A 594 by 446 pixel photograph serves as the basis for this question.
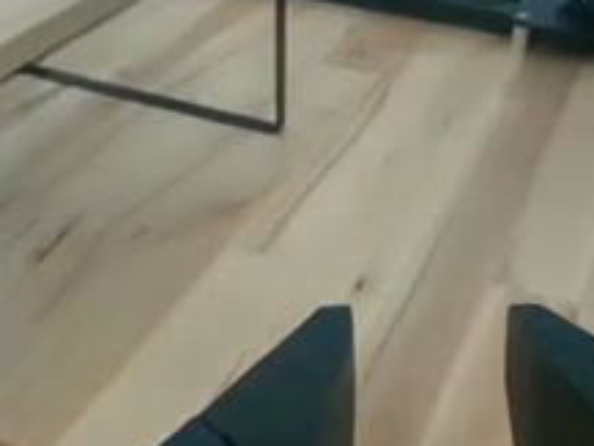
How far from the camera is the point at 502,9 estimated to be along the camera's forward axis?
0.67m

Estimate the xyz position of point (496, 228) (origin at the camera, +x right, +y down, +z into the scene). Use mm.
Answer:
(107, 3, 469)

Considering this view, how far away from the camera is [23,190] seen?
1.632ft

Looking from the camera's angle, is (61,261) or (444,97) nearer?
(61,261)

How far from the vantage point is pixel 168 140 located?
0.54 metres

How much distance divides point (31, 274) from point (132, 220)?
62 mm

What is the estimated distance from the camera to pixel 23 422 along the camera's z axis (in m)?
0.36

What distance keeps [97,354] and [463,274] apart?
177 millimetres

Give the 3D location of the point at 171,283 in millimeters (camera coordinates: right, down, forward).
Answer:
(-60, 29, 434)

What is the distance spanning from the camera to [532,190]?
0.50 metres

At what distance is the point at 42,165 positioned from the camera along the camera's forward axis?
0.52 meters

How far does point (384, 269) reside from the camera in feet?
1.45

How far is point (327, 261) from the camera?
1.469 ft

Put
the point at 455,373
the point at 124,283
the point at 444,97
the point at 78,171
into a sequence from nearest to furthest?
the point at 455,373 < the point at 124,283 < the point at 78,171 < the point at 444,97

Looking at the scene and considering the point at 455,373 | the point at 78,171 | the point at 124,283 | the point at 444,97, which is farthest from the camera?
the point at 444,97

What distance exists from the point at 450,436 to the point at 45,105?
353mm

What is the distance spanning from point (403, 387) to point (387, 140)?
0.668 feet

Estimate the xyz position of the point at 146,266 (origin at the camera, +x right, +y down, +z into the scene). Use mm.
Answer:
(-73, 21, 444)

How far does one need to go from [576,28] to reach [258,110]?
246 mm

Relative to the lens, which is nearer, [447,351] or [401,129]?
[447,351]

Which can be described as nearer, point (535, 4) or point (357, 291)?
point (357, 291)

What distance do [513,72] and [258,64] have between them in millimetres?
182

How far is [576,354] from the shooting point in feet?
0.29
